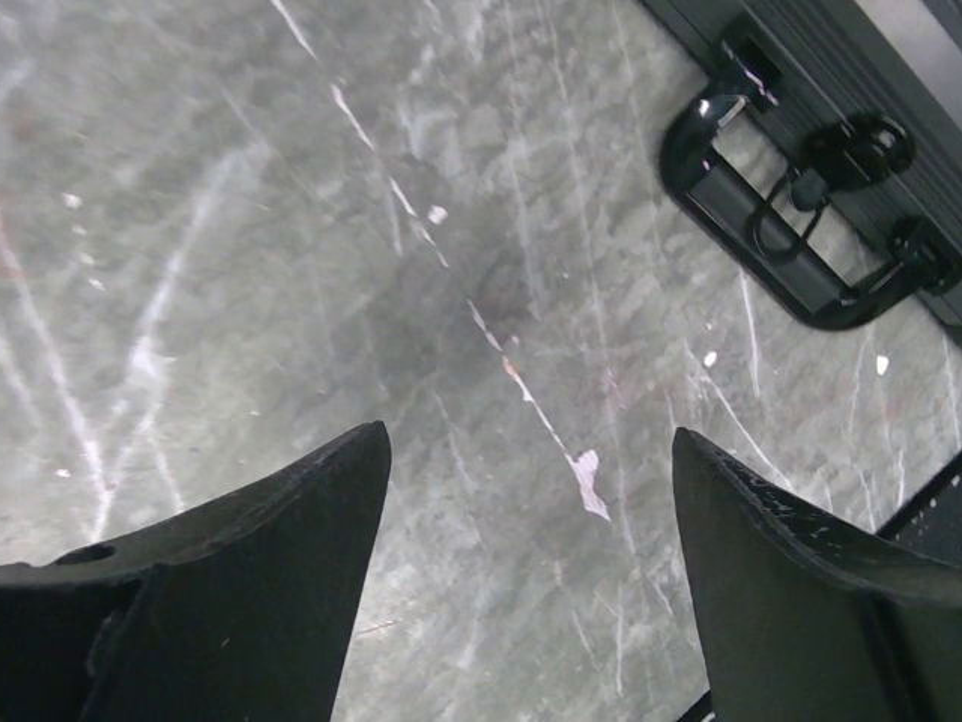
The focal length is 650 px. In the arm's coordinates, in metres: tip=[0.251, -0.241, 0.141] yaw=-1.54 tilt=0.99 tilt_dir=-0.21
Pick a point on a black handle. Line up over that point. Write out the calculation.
Black handle: at (833, 307)
Going straight down, the gripper lands at: (434, 424)
Gap right in the image ≈ 0.184 m
Gap up in the image ≈ 0.056 m
Image right, in the arm's axes = (cos(yaw), sin(yaw)) = (cos(-1.54), sin(-1.54)) = (0.031, -1.000)
Image up, in the arm's axes = (-sin(yaw), cos(yaw)) = (1.000, 0.031)
Move = gap right × image right + gap up × image up = 0.184 × (0.031, -1.000) + 0.056 × (1.000, 0.031) = (0.062, -0.182) m
Goal = tip + move = (0.251, -0.241) + (0.062, -0.182) = (0.313, -0.423) m
Distance to move = √(0.062² + (-0.182)²) = 0.192 m
Lined up before the move (within 0.02 m)? 0.192 ≥ 0.02, so no
